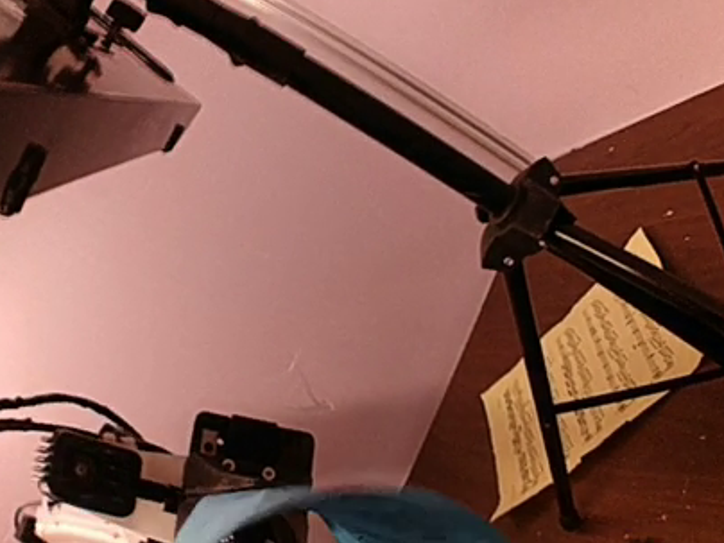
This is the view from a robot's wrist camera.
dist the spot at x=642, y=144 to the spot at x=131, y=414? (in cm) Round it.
78 centimetres
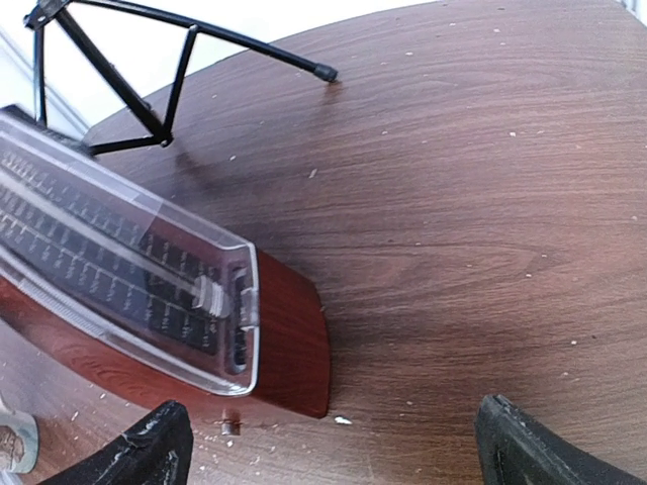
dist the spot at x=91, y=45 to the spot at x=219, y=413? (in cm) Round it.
38 centimetres
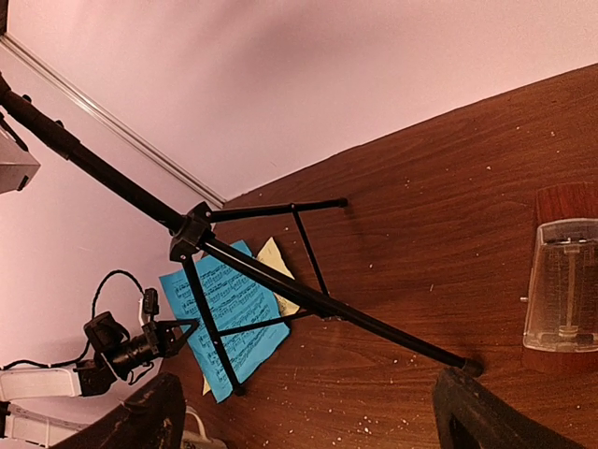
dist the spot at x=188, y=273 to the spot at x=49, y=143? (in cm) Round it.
18 centimetres
